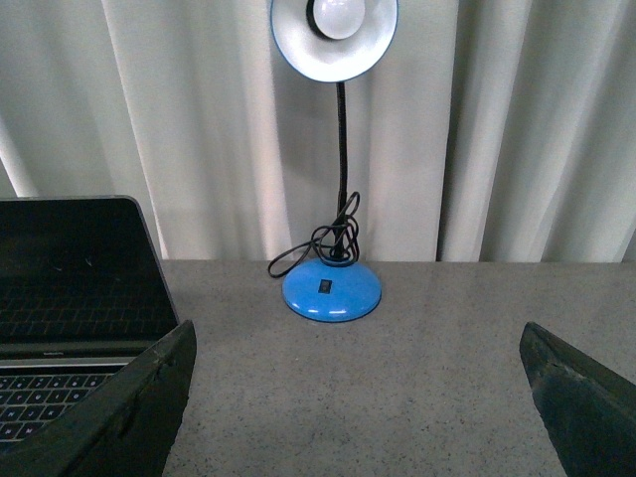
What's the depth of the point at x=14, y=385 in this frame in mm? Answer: 418
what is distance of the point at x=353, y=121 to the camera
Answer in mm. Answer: 535
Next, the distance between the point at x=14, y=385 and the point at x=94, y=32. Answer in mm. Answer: 430
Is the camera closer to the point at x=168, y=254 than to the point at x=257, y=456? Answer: no
